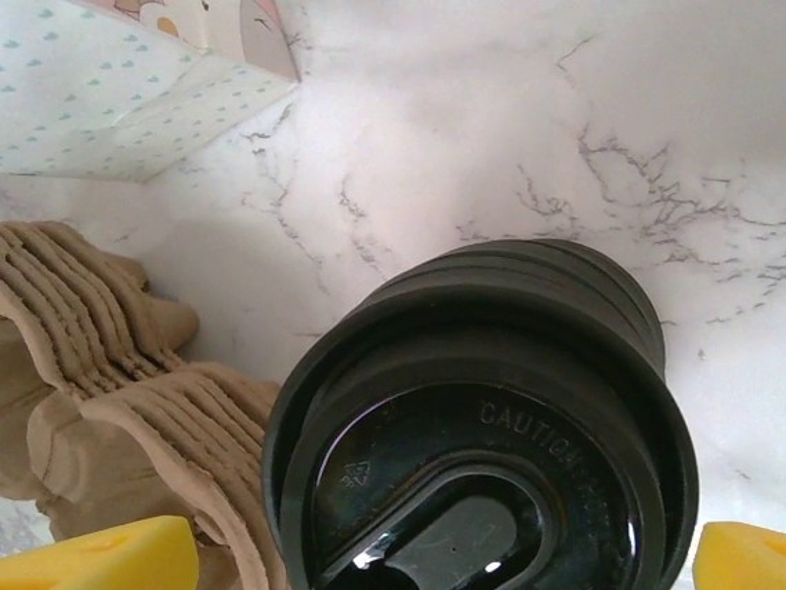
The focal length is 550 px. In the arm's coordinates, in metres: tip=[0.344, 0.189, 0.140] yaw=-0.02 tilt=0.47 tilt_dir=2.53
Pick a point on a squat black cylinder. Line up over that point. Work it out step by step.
Squat black cylinder: at (480, 466)
Where the gripper would land: (454, 534)
Error right in the picture ≈ 0.005 m
Error up in the picture ≈ 0.013 m
Picture right, in the arm's axes = (cos(yaw), sin(yaw)) = (cos(-0.02), sin(-0.02)) = (1.000, -0.020)
Picture up, in the arm's axes = (-sin(yaw), cos(yaw)) = (0.020, 1.000)
Move = error right × picture right + error up × picture up = 0.005 × (1.000, -0.020) + 0.013 × (0.020, 1.000) = (0.005, 0.013) m
New position = tip + move = (0.344, 0.189) + (0.005, 0.013) = (0.349, 0.202) m
Distance to move = √(0.005² + 0.013²) = 0.014 m
Lined up before moving (within 0.02 m)? 0.014 < 0.02, so yes
